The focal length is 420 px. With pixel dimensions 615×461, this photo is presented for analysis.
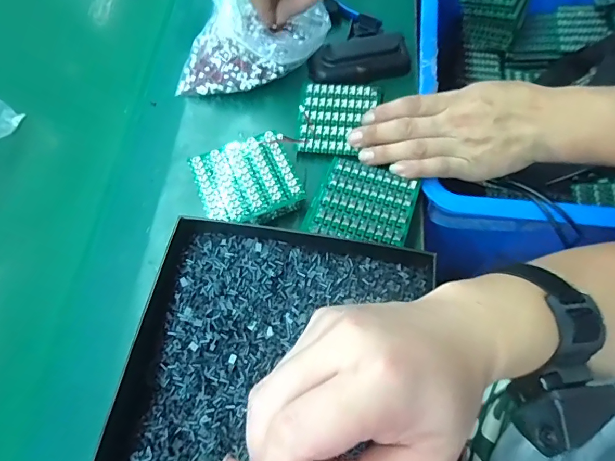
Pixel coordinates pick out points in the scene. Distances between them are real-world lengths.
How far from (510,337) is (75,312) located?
0.851 m

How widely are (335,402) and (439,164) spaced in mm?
273

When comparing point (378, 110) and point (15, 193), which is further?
point (15, 193)

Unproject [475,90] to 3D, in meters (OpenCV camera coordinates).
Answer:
(0.152, -0.126, 0.378)

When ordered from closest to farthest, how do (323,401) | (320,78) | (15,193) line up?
(323,401), (320,78), (15,193)

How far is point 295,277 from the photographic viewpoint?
29.7 cm

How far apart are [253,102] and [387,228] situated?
0.221 meters

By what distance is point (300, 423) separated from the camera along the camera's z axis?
6.16 inches

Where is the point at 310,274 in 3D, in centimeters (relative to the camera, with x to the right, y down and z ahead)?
(0.2, 3.1, 29.2)

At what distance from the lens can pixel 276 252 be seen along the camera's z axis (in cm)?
29.8

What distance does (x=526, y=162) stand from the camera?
0.383 m

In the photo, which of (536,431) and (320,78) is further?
(320,78)

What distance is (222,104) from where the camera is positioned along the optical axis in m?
0.461

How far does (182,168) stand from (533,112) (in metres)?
0.327

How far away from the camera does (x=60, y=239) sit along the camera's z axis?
0.891 meters

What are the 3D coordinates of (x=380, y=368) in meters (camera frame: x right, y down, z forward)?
(0.029, 0.055, 0.167)

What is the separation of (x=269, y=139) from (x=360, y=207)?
11.1cm

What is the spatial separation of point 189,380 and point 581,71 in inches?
26.22

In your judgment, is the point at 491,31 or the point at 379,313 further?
the point at 491,31

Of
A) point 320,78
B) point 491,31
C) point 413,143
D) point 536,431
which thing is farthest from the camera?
point 491,31

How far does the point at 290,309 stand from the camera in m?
0.291

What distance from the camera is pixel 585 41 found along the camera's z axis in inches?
27.86

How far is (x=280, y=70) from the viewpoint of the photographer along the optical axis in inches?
17.31
